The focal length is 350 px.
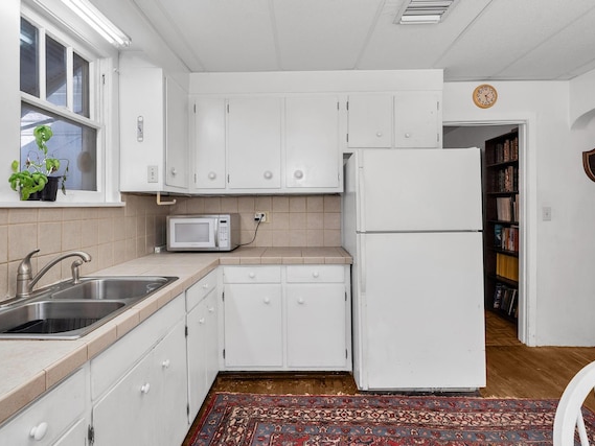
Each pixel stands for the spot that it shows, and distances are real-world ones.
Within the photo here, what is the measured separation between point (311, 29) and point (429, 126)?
3.81 feet

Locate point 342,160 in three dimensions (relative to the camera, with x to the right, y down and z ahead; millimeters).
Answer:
(342, -480, 2659)

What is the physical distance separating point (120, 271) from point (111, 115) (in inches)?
38.2

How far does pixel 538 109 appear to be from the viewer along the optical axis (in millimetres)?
2973

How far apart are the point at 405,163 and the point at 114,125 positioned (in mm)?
1843

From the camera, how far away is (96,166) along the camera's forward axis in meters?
2.09

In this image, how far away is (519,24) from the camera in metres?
2.06

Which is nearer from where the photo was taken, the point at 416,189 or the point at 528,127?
the point at 416,189

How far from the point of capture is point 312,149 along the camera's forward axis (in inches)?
105

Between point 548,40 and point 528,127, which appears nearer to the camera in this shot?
point 548,40

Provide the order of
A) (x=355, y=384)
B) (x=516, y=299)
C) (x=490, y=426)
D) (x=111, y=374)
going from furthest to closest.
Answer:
(x=516, y=299) > (x=355, y=384) > (x=490, y=426) > (x=111, y=374)

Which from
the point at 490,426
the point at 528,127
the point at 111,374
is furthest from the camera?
the point at 528,127

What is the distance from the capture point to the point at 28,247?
146 centimetres

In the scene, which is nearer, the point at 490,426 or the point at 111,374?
the point at 111,374

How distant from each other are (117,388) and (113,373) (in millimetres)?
62

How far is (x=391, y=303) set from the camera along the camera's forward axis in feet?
7.15

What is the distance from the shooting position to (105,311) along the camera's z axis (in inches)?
55.1

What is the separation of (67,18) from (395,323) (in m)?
2.47

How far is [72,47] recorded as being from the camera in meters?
1.84

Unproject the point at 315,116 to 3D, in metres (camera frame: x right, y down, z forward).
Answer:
(0.13, -0.82, 2.66)

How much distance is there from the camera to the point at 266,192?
2711 millimetres

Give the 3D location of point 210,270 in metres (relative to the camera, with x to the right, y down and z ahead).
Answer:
(-0.56, 0.30, 2.21)

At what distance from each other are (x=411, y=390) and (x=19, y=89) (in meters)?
2.62
